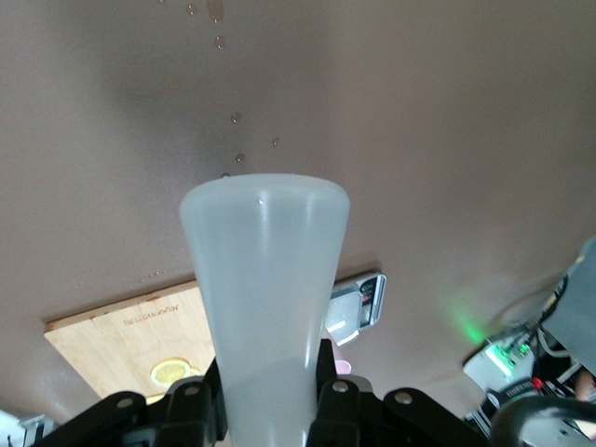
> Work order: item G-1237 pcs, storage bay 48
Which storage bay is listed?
The listed storage bay is 48.
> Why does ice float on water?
Ice floats because it is less dense than liquid water.
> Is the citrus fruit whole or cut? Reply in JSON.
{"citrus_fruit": "cut"}
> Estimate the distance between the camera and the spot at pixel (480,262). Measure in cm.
74.5cm
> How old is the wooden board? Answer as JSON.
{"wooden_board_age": null, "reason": "can't be told from the photo"}
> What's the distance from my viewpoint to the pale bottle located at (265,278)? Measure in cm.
12.3cm
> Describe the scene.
Black gripper fingers hold a translucent whitish container over a grey-brown surface dotted with drops of liquid. Behind it are a light wooden board with a yellow citrus slice and a silvery device with a dark panel. At the right there is some equipment with cables and a green glow.
